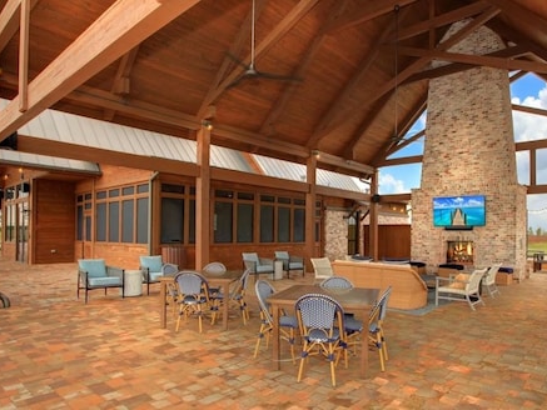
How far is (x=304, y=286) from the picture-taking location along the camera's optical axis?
5.36 meters

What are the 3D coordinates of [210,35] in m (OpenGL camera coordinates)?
(-1.46, 4.06, -9.43)

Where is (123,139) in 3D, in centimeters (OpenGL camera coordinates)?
(-402, 179, -1102)

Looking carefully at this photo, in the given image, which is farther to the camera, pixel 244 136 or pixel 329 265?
pixel 244 136

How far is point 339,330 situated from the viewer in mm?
4064

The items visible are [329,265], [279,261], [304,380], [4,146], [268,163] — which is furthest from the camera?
[268,163]

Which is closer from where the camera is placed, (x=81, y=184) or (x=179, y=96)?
(x=179, y=96)

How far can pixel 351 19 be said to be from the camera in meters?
9.78

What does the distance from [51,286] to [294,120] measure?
26.8 feet

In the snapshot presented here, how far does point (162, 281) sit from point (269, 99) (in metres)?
7.14

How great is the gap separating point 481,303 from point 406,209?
44.7 ft

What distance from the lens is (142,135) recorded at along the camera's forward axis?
11.7 meters

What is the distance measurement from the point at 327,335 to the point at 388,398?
819mm

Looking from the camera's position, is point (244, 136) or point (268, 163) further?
point (268, 163)

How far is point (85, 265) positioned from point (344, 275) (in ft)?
18.2

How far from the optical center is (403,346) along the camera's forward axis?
495 centimetres

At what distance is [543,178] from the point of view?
40.2 ft

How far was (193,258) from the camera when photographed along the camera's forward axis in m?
12.3

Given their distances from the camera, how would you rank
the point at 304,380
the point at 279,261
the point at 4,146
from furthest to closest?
1. the point at 279,261
2. the point at 4,146
3. the point at 304,380

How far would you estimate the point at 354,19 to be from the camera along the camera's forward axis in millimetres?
9699

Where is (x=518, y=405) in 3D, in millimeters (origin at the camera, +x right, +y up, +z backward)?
(2197, -1804, -3206)

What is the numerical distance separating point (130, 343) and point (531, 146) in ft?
43.6

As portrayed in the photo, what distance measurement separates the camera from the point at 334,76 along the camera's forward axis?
40.3 feet
